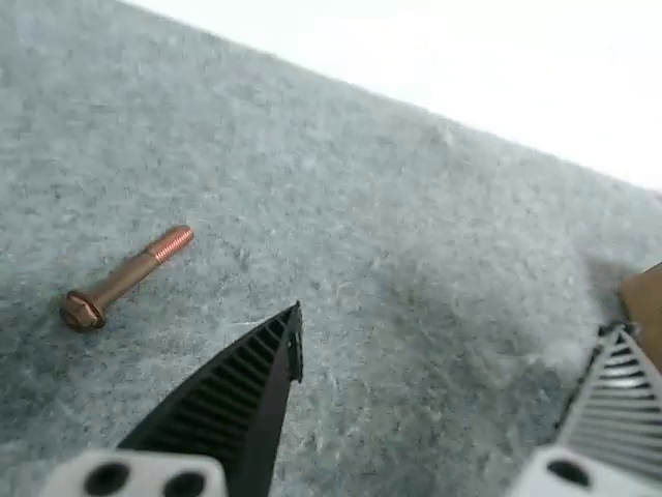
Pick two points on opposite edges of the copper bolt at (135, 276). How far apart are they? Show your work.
Actual size ≈ 6.7 cm
Endpoints: (66, 320), (185, 245)
Size in pixels = √((185 − 66)² + (320 − 245)²) = 141 px
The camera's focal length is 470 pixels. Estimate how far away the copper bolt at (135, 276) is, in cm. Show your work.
Depth = focal length × actual size / size in pixels = 470 × 6.7 / 141 = 22.3 cm
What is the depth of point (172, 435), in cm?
8.3
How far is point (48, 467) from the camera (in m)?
0.173
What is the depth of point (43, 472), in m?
0.171
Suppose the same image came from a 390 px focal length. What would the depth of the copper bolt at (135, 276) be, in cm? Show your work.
Depth = focal length × actual size / size in pixels = 390 × 6.7 / 141 = 18.5 cm
